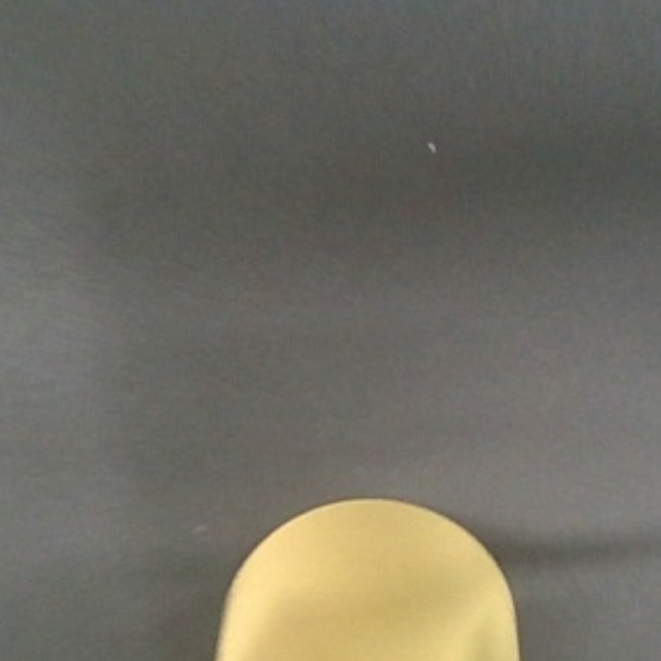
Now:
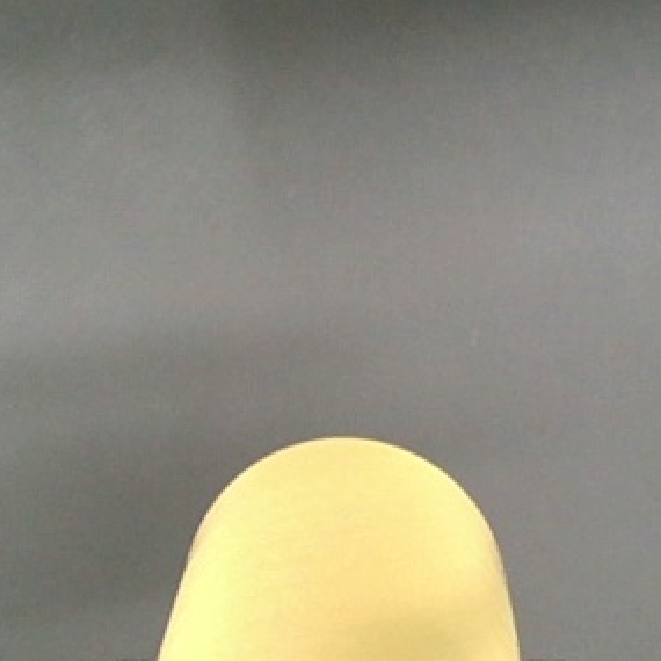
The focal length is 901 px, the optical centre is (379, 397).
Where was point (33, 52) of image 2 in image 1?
out of view
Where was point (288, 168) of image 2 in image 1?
[212, 482]
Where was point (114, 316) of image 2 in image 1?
out of view
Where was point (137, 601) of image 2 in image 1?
out of view
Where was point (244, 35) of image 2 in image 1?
[137, 262]
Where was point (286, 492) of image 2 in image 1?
moved
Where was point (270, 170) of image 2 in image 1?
[179, 485]
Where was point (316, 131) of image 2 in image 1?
[261, 422]
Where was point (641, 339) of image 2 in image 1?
out of view
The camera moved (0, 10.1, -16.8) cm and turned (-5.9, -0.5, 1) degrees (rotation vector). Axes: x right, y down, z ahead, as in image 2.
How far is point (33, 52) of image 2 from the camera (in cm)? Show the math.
In image 1: out of view, so can't triangulate
Estimated depth ≈ 38.6 cm
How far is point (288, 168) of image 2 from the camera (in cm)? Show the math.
In image 1: (212, 482)
Lens distortion: small
Without the rotation = (212, 482) rotated by (5.9, 0.5, -1) degrees = (222, 392)
Shift in y = 392 - 168 = 224 px
Pixels from centre = 392 - 397 = -5 px
Depth = (focal length * move down - pixels from centre * move ahead) / shift = (901 * 10.1 - (-5) * (-16.8)) / 224 = (9100.1 - 84) / 224 = 9016.1 / 224 = 40.3 cm
